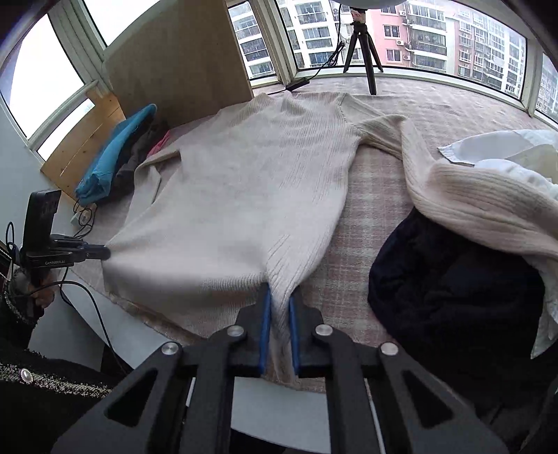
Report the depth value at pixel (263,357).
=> 6.9 cm
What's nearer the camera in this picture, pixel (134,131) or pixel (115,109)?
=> pixel (134,131)
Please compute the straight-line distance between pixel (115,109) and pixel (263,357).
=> 105.1 cm
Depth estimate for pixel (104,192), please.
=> 41.0 cm
